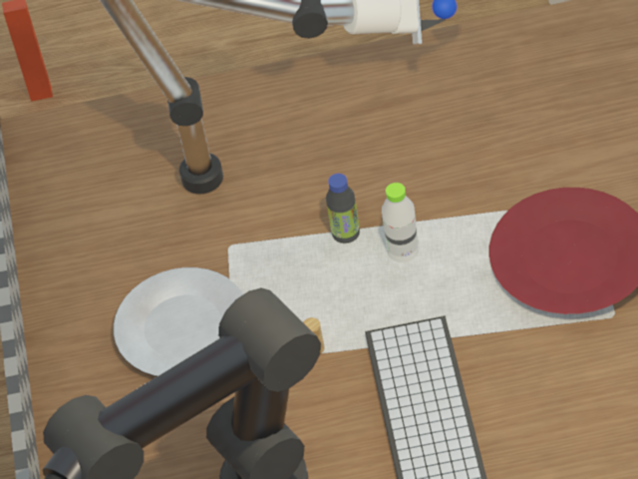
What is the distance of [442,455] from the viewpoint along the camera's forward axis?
10.379ft

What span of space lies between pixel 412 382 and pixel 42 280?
66.1 cm

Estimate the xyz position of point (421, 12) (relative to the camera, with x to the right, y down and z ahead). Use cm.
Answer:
(23.3, -51.7, 482.3)

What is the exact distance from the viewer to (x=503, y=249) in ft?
11.164

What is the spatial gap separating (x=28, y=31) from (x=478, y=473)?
1.892 meters

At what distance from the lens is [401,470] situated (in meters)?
3.158

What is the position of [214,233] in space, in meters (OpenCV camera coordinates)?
(-0.173, -0.011, 3.513)

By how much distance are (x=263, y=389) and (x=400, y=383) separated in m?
0.348

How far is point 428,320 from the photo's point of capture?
3.330m

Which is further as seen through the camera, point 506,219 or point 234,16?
point 234,16

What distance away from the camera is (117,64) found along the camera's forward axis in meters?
4.826

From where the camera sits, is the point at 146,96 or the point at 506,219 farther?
the point at 146,96

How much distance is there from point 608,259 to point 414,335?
342mm

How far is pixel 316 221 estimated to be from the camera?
11.499 feet

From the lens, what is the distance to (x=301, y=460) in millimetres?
3099

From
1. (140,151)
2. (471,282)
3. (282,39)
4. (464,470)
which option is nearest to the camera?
(464,470)

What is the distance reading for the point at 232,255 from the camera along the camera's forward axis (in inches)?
136.87
